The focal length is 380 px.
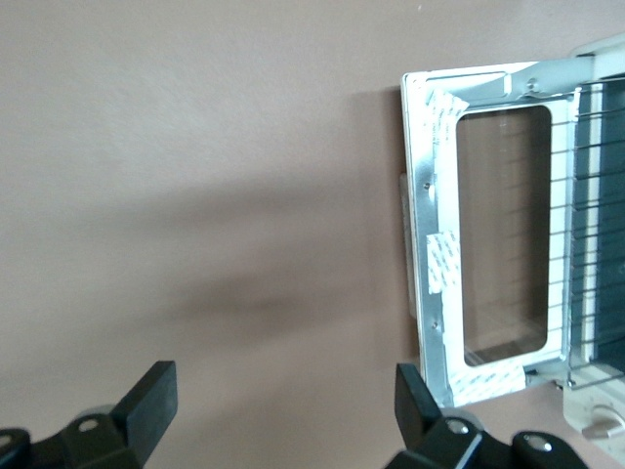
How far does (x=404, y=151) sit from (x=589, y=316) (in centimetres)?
23.8

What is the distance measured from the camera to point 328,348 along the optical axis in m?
0.341

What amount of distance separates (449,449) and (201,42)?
289 millimetres

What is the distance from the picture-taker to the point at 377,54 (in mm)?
304

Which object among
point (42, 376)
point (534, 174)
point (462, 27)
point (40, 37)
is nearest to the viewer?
point (40, 37)

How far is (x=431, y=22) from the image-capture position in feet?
1.018

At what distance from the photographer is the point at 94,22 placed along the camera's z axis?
25.3 cm

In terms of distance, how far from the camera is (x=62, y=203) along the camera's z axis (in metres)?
0.267

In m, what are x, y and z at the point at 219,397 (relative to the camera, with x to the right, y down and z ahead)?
(-0.084, 0.140, 0.323)

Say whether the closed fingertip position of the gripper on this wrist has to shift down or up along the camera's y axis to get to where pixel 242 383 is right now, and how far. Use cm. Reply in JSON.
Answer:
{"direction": "down", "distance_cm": 7.6}

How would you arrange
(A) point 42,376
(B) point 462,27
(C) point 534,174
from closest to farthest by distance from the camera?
(A) point 42,376, (B) point 462,27, (C) point 534,174

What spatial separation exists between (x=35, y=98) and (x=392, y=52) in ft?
0.866

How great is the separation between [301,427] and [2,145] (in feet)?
1.069

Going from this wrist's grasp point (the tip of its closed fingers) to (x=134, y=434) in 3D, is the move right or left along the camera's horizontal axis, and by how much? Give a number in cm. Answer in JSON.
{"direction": "left", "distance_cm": 4.3}

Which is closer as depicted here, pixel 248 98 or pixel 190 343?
pixel 248 98

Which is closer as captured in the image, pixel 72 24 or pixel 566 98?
pixel 72 24

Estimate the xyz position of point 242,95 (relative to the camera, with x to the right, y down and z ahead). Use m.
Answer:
(-0.056, -0.106, 0.284)

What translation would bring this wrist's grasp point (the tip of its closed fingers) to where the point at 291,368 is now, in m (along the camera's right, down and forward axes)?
(-0.013, 0.066, 0.180)

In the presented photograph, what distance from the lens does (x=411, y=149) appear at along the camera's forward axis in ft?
0.938

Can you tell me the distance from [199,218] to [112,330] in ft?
0.364

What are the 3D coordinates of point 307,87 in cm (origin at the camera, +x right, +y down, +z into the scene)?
(-0.8, -11.6, 29.5)

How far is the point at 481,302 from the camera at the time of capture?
375 millimetres

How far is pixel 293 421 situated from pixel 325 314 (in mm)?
107

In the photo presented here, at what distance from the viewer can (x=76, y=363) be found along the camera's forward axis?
289 mm

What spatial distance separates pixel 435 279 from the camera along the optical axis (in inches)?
12.39

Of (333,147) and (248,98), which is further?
(333,147)

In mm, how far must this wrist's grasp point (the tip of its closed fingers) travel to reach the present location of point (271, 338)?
177
